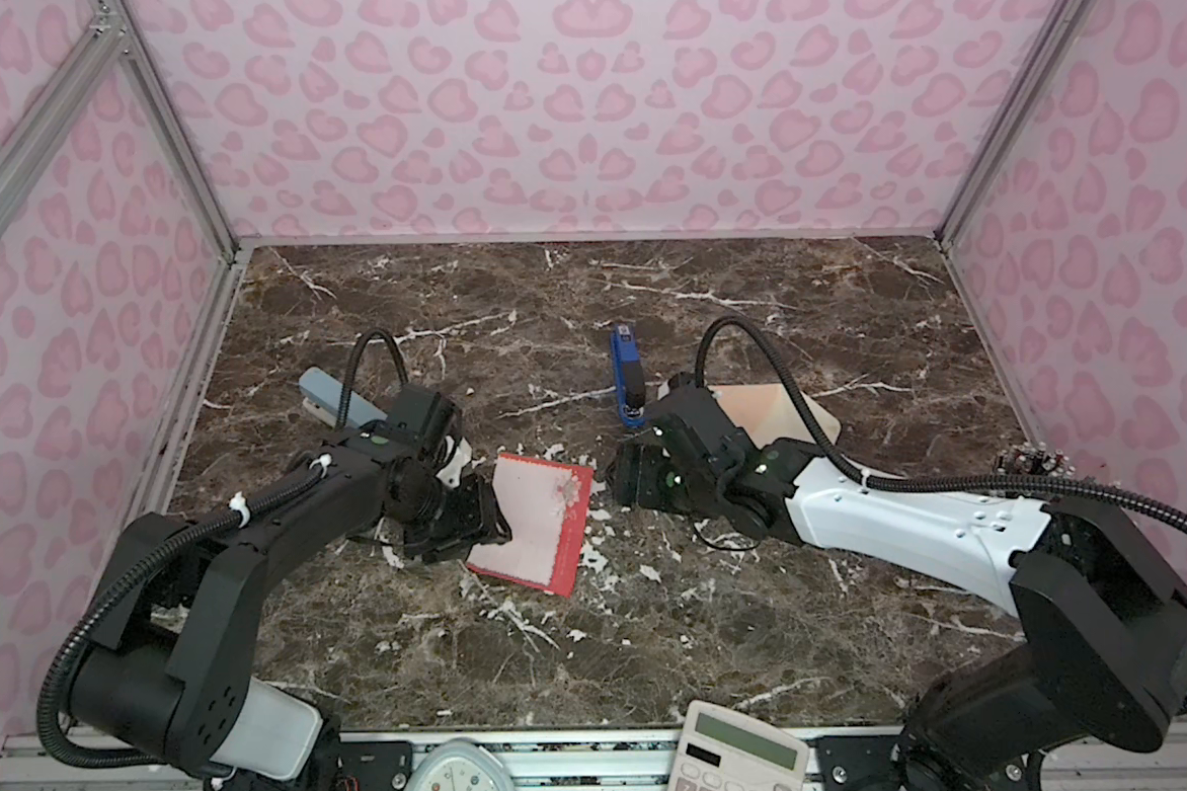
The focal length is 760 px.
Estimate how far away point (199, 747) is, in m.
0.447
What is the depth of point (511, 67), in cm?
103.9
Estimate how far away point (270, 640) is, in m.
0.843
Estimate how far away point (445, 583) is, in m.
0.879
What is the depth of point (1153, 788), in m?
0.747
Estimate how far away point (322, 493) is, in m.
0.570
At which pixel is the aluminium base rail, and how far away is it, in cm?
(584, 786), 75.5 cm
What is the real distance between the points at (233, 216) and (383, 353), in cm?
38.5
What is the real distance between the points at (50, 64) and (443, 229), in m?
0.578
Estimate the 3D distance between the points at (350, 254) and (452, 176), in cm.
21.0
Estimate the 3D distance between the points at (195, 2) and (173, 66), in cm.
10.5
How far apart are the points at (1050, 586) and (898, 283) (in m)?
0.803
